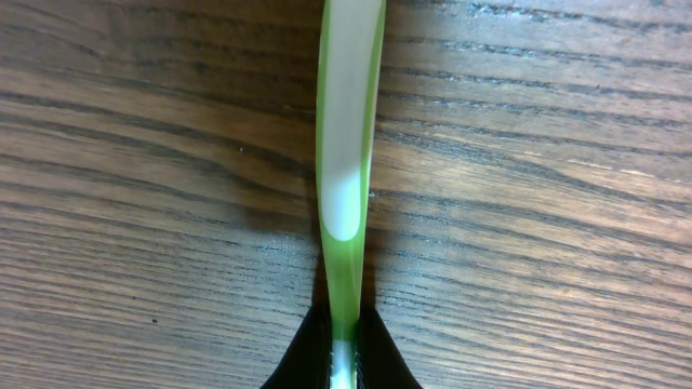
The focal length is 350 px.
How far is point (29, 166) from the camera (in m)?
0.07
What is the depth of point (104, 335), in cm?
10.3
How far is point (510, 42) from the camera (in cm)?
5.9
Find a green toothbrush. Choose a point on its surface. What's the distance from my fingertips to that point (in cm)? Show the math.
Where the fingertips would meet: at (343, 319), depth ≈ 9.5 cm
Green toothbrush: at (354, 16), depth ≈ 5.7 cm
Ahead = object depth - fingertip depth = 5.7 - 9.5 = -3.8 cm
Right of the fingertips ≈ 0.2 cm
Down from the fingertips ≈ -6.3 cm
Distance = √(ahead² + right² + down²) = √((-3.8)² + 0.2² + (-6.3)²) = 7.4 cm
